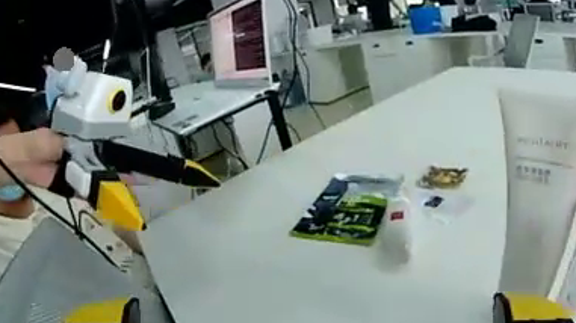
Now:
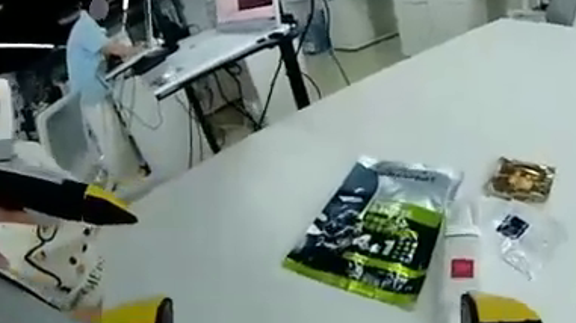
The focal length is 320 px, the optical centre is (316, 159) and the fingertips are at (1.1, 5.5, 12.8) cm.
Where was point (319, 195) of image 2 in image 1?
[308, 197]
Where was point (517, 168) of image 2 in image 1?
[442, 171]
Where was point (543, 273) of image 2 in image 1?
[453, 224]
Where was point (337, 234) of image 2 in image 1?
[322, 216]
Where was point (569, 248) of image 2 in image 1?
[476, 211]
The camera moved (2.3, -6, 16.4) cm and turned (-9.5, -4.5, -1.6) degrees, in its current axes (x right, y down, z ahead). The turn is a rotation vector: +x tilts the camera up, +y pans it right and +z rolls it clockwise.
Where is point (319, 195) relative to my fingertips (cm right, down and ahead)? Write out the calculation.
Same point in image 1: (308, 197)
Lens distortion: small
Corrected for the turn = (308, 197) rotated by (9.5, 4.5, 1.6) degrees = (333, 144)
Disparity in y = 144 - 195 = -51 px
Pixels from centre = 144 - 159 = -15 px
Depth = (focal length · move down - pixels from centre · move ahead) / disparity = (320 · (-6) - (-15) · 16.4) / (-51) = (-1920 - (-246)) / (-51) = -1674 / (-51) = 32.8 cm
Right of the camera = (x - centre x) · depth / focal length = (319 - 316) · 32.8 / 320 = 0.3 cm
Down from the camera = (y - centre y) · depth / focal length = (195 - 159) · 32.8 / 320 = 3.7 cm
Offset = (right, down, depth) - fingertips = (0.3, 3.7, 32.8) - (1.1, 5.5, 12.8) = (-0.8, -1.8, 20.0) cm
Between the fingers? no
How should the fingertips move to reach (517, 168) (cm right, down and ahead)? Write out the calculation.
Same point in image 1: (442, 171)
Lens distortion: large, but it mostly cancels out here
Corrected for the turn = (442, 171) rotated by (9.5, 4.5, 1.6) degrees = (473, 121)
Disparity in y = 121 - 168 = -47 px
Pixels from centre = 121 - 159 = -38 px
Depth = (focal length · move down - pixels from centre · move ahead) / disparity = (320 · (-6) - (-38) · 16.4) / (-47) = (-1920 - (-623.2)) / (-47) = -1296.8 / (-47) = 27.6 cm
Right of the camera ≈ 20.2 cm
Down from the camera ≈ 0.9 cm
Offset = (right, down, depth) - fingertips = (20.2, 0.9, 27.6) - (1.1, 5.5, 12.8) = (19.1, -4.6, 14.8) cm
Between the fingers? no
